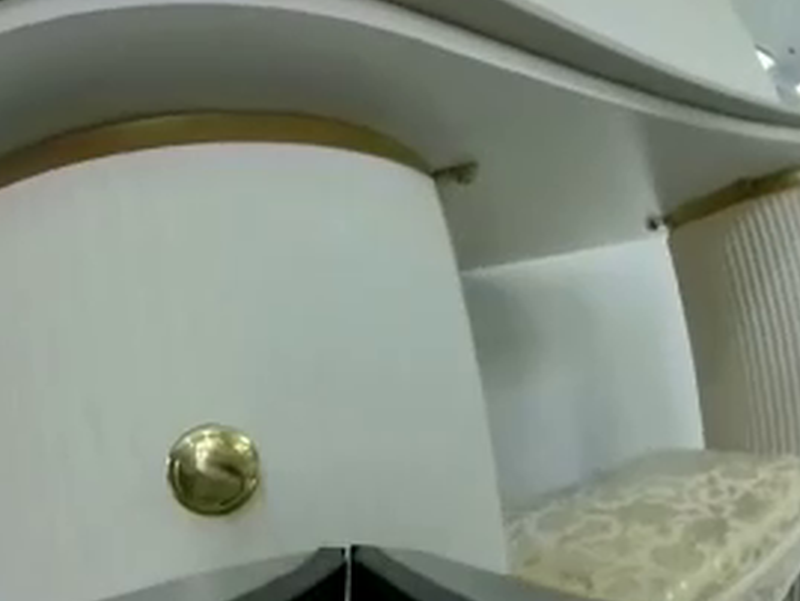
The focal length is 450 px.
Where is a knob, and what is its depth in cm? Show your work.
Location: (212, 468)
Endpoints: (168, 470), (260, 470)
Apparent span = 260 - 168 = 92 px
Physical span: about 2.9 cm
Distance = focal length * physical span / apparent span = 450 * 2.9 / 92 = 14.2 cm
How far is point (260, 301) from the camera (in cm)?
15.1
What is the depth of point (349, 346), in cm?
16.6
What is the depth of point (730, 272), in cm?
45.6
